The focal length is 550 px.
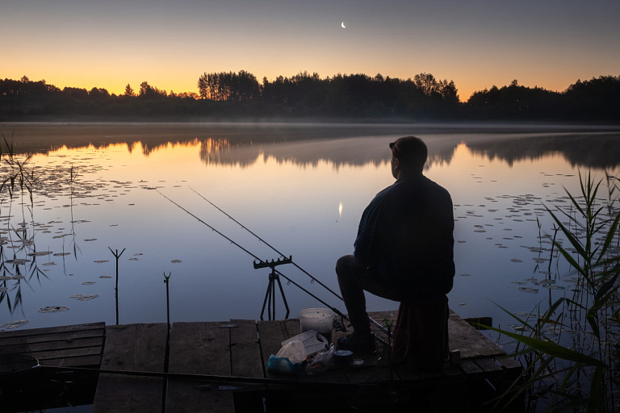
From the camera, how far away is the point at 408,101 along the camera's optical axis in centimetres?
7388

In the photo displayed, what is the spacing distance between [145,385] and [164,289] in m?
2.20

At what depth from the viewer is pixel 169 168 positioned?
597 inches

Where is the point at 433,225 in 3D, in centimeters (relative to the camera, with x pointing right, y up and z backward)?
(66, -10, -292)

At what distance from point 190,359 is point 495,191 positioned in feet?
29.9

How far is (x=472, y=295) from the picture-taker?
16.6 feet

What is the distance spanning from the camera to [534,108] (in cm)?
7194

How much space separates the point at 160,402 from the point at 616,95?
250 feet

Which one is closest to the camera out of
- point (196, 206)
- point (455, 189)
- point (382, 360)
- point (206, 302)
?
point (382, 360)

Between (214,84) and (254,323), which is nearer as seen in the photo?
(254,323)

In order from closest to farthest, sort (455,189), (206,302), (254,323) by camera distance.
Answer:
(254,323), (206,302), (455,189)

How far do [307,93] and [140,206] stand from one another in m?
66.2

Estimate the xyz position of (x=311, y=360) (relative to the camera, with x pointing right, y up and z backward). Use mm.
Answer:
(7, -883, -3125)

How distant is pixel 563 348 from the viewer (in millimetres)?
1997

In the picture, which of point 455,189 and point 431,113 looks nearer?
point 455,189

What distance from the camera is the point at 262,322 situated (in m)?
3.80

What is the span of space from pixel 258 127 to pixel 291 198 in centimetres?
4022

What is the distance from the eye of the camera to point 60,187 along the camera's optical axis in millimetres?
10656

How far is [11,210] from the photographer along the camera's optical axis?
8.36 meters

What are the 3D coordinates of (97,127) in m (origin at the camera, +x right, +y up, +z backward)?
(-19.15, 7.16, -49.25)

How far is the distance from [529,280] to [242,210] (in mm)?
4818

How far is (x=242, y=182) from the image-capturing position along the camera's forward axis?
12195mm

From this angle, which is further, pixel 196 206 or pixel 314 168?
pixel 314 168
